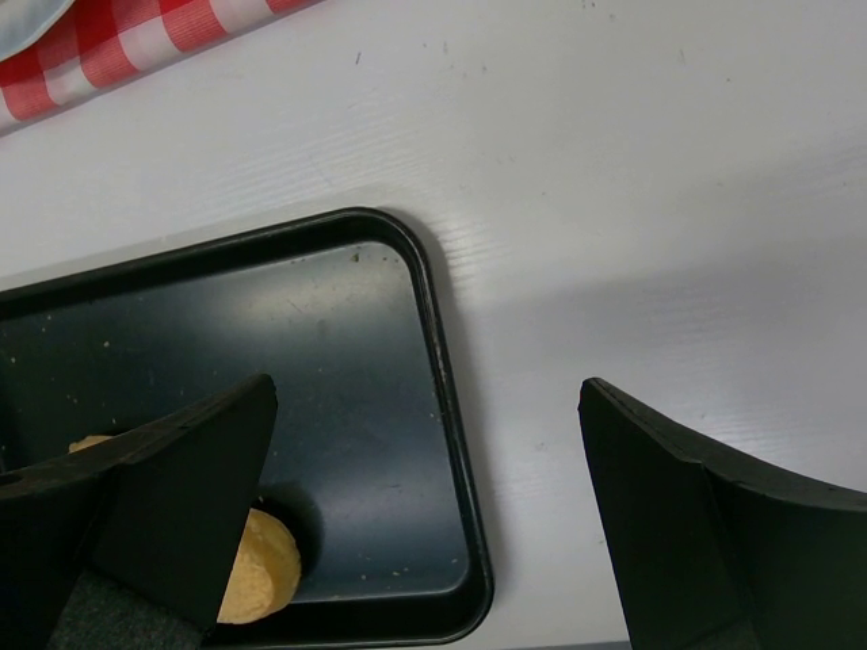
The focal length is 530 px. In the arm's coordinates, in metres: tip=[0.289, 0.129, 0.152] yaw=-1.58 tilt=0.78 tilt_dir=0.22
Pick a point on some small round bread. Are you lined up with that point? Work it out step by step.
Small round bread: pixel (266, 572)
Where the gripper would land if it went straight down: (494, 328)
Gap right in the picture ≈ -0.118 m
Gap up in the picture ≈ -0.133 m
Picture right, in the arm's axes = (cos(yaw), sin(yaw)) = (cos(-1.58), sin(-1.58)) = (-0.009, -1.000)
Picture up, in the arm's axes = (-sin(yaw), cos(yaw)) = (1.000, -0.009)
Move = gap right · picture right + gap up · picture up = -0.118 · (-0.009, -1.000) + (-0.133) · (1.000, -0.009) = (-0.132, 0.119) m
Target = tip + move = (0.289, 0.129) + (-0.132, 0.119) = (0.157, 0.248) m
Distance to move = √((-0.132)² + 0.119²) = 0.178 m
Lined up (within 0.02 m)? 0.178 ≥ 0.02, so no
